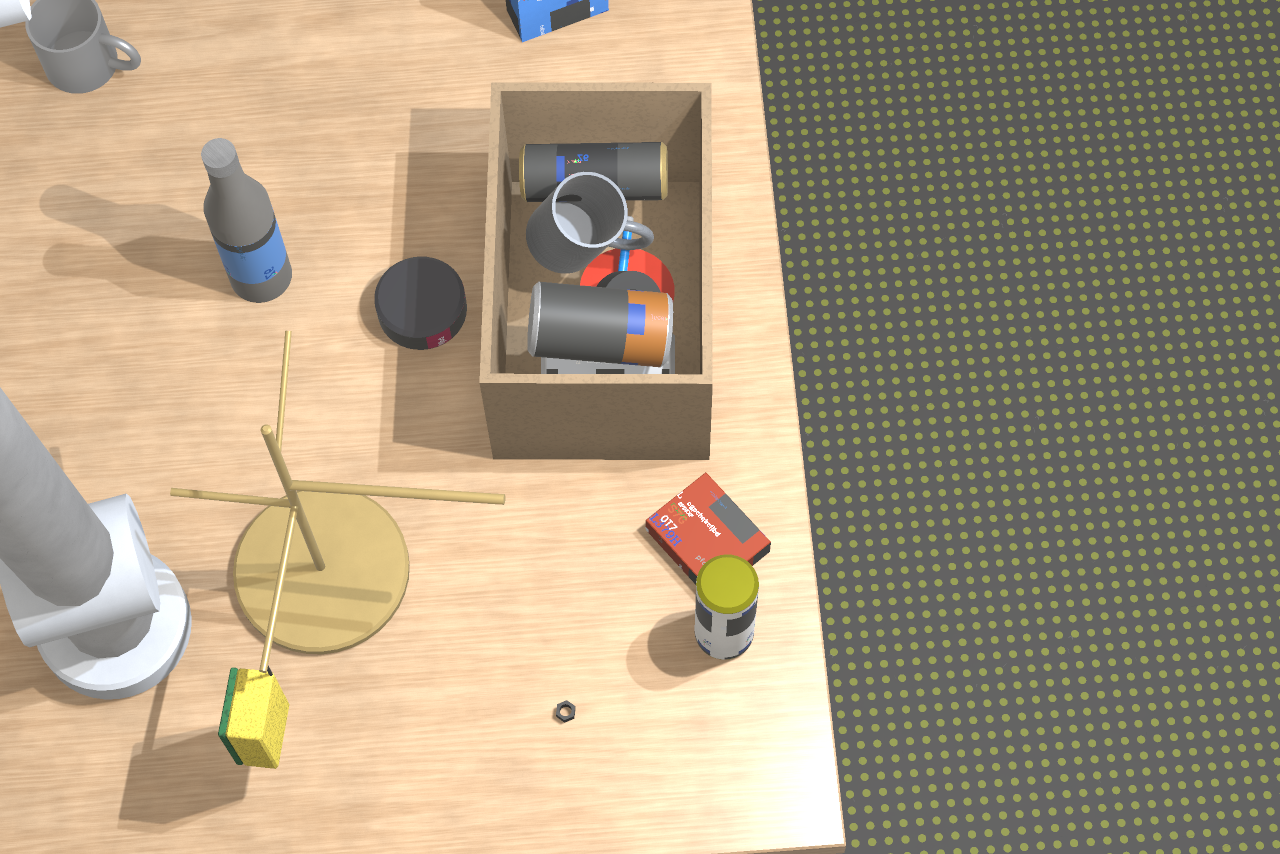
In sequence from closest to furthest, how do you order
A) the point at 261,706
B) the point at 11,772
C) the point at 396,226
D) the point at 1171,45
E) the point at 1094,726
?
the point at 261,706, the point at 11,772, the point at 396,226, the point at 1094,726, the point at 1171,45

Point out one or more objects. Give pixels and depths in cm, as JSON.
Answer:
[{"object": "mug", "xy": [76, 45], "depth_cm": 234.6}]

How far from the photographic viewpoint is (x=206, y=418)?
7.175 feet

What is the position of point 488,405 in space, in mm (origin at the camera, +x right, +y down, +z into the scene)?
(-133, -19, 2055)

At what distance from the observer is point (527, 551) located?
2.13 metres

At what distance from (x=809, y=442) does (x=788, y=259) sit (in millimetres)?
257

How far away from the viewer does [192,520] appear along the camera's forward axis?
214.7 cm

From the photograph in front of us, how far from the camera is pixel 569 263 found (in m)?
2.12

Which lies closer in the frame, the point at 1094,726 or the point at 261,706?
the point at 261,706

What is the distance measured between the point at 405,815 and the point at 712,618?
1.052ft

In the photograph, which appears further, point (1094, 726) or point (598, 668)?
point (1094, 726)

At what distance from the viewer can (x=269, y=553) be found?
211.8cm

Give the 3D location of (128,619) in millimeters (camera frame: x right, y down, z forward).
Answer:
(-429, 162, 1969)

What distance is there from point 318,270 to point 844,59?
1.12 meters

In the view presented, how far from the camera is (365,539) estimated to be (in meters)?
2.12

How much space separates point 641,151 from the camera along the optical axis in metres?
2.13

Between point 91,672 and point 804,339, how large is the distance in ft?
3.92

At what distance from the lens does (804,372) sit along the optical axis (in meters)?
2.96
